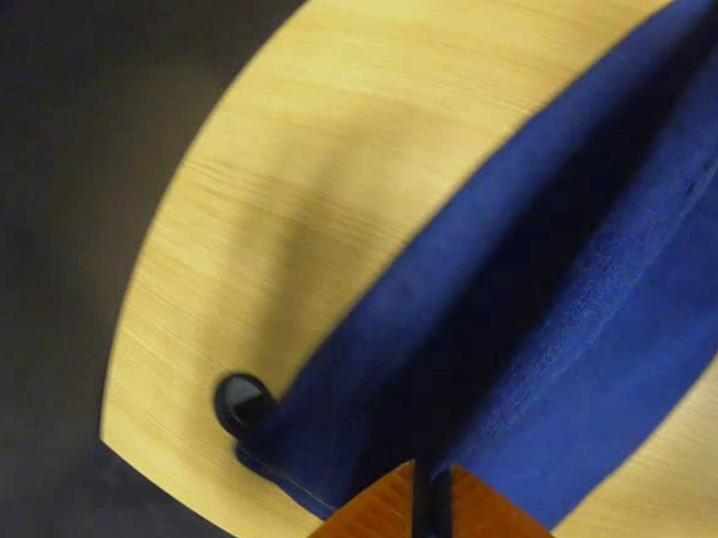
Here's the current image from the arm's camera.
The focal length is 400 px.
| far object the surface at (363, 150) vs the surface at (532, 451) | The surface at (363, 150) |
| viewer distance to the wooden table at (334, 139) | 10 in |
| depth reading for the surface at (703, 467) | 6 in |
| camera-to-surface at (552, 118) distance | 9 in |
